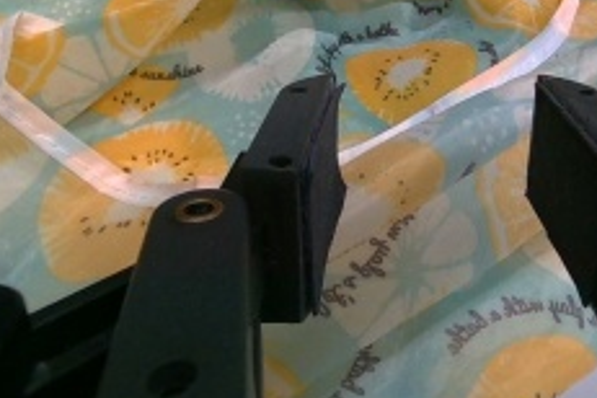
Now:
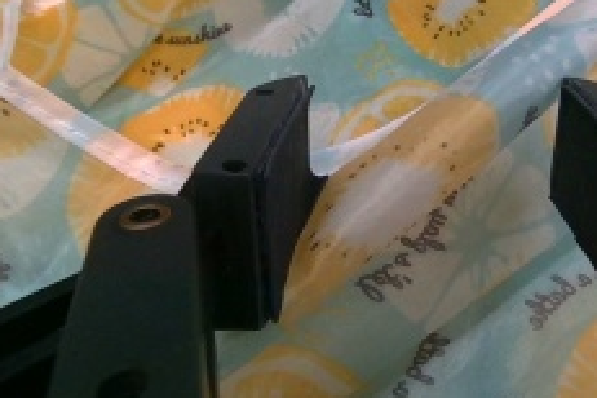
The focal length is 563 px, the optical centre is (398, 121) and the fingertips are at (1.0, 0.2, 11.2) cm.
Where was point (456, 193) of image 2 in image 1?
[400, 227]
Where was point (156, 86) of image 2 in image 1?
[125, 115]
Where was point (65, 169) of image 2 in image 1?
[42, 180]
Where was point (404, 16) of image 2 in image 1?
[359, 77]
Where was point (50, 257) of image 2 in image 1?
[16, 261]
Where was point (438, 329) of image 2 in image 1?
[370, 345]
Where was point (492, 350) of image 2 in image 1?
[415, 369]
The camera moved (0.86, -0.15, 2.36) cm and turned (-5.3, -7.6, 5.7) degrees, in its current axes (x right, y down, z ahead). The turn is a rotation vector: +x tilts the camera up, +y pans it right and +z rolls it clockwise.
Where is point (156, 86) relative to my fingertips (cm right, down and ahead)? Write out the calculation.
Match in image 1: (125, 115)
Lens distortion: small
Corrected for the turn = (125, 115) rotated by (5.3, 7.6, -5.7) degrees = (210, 87)
Shift in x = 210 − 156 = 54 px
Pixels from centre = 210 − 398 = -188 px
Depth = (focal length × move right − pixels from centre × move ahead) ÷ shift = (563 × 0.86 − (-188) × 2.36) ÷ 54 = (484.18 − (-443.68)) ÷ 54 = 927.86 ÷ 54 = 17.2 cm
Right of the camera = (x − centre x) × depth ÷ focal length = (156 − 398) × 17.2 ÷ 563 = -7.4 cm
Down from the camera = (y − centre y) × depth ÷ focal length = (86 − 121) × 17.2 ÷ 563 = -1.1 cm
Offset = (right, down, depth) − fingertips = (-7.4, -1.1, 17.2) − (1.0, 0.2, 11.2) = (-8.4, -1.3, 6.0) cm
Would the fingertips close on that exact spot? no
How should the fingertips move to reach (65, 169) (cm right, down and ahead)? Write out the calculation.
Match in image 1: (42, 180)
Lens distortion: small
Corrected for the turn = (42, 180) rotated by (5.3, 7.6, -5.7) degrees = (145, 154)
Shift in x = 145 − 65 = 80 px
Pixels from centre = 145 − 398 = -253 px
Depth = (focal length × move right − pixels from centre × move ahead) ÷ shift = (563 × 0.86 − (-253) × 2.36) ÷ 80 = (484.18 − (-597.08)) ÷ 80 = 1081.26 ÷ 80 = 13.5 cm
Right of the camera = (x − centre x) × depth ÷ focal length = (65 − 398) × 13.5 ÷ 563 = -8.0 cm
Down from the camera = (y − centre y) × depth ÷ focal length = (169 − 121) × 13.5 ÷ 563 = 1.2 cm
Offset = (right, down, depth) − fingertips = (-8.0, 1.2, 13.5) − (1.0, 0.2, 11.2) = (-9.0, 1.0, 2.3) cm
Would the fingertips close on that exact spot? no
